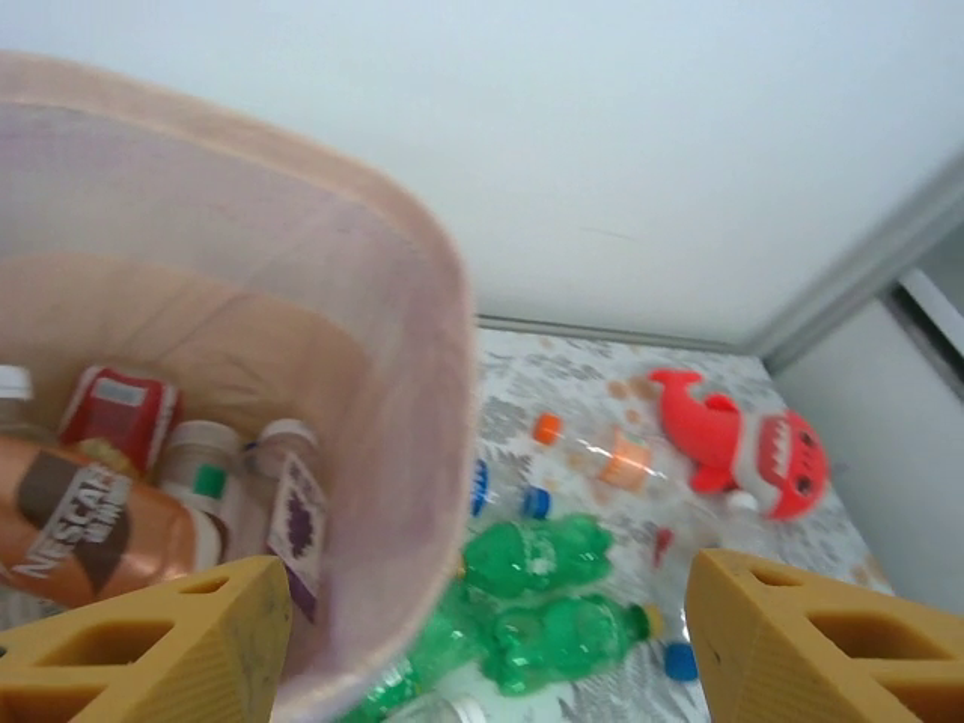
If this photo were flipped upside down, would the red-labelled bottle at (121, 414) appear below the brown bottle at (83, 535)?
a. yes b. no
a. yes
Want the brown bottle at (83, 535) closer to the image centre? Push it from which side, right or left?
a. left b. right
a. left
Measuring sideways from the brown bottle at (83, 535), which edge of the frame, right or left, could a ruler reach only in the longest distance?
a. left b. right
b. right
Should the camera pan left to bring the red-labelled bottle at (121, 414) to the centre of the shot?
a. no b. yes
b. yes
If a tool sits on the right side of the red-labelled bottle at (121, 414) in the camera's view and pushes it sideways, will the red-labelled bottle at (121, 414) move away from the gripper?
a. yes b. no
a. yes
